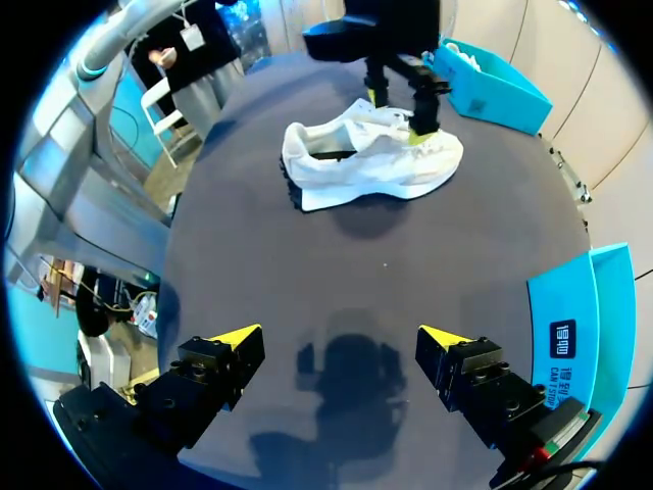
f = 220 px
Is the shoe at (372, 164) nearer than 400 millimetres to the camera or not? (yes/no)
yes
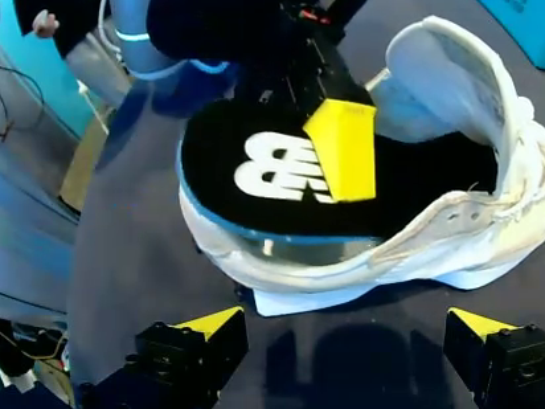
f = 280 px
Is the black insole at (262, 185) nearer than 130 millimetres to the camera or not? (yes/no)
yes
